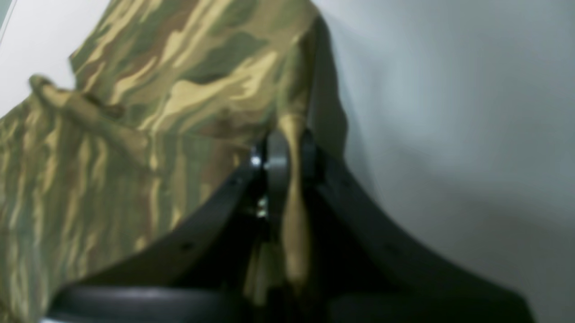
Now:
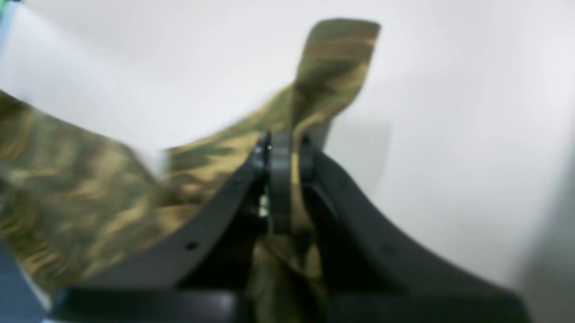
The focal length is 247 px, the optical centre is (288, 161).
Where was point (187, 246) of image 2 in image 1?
on the gripper
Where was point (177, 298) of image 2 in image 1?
on the gripper
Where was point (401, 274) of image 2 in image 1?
on the gripper
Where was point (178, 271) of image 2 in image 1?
on the gripper
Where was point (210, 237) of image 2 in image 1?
on the gripper
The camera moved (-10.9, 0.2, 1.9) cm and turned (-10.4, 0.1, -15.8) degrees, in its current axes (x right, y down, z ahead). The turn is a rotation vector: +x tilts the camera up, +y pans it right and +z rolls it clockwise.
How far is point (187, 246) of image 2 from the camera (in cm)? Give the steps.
In image 1: it moves with the camera, so can't triangulate
Depth: about 5.9 cm
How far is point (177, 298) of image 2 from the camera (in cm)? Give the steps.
In image 1: it moves with the camera, so can't triangulate
Depth: about 3.8 cm
